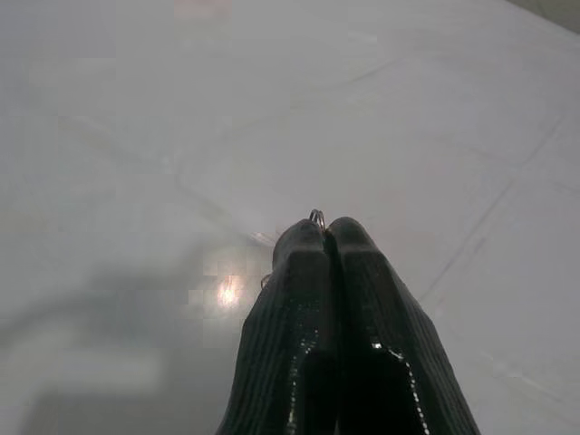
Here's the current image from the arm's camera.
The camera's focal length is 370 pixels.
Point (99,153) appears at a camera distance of 6.3 inches.
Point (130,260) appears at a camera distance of 4.8 inches.
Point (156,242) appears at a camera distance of 5.0 inches.
